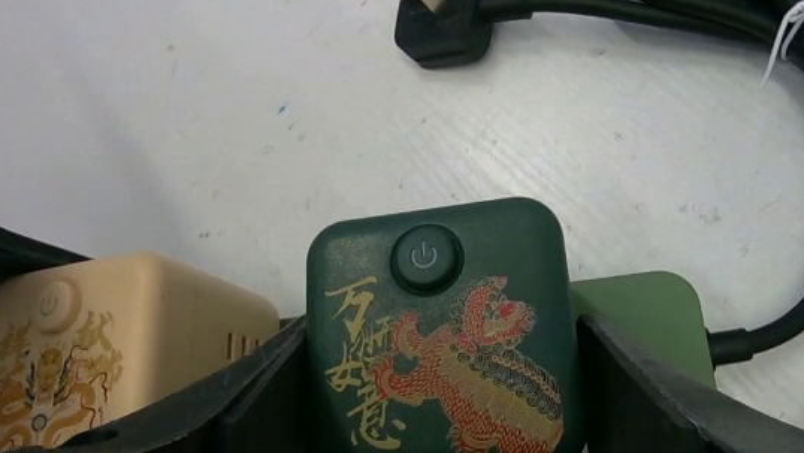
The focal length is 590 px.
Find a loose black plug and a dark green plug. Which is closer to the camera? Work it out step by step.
Loose black plug: at (440, 23), depth ≈ 22.2 cm
Dark green plug: at (444, 340), depth ≈ 11.5 cm
Depths: 11.5 < 22.2
Closer to the camera: dark green plug
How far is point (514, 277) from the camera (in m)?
0.119
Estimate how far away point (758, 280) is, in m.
0.189
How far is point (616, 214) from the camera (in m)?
0.207
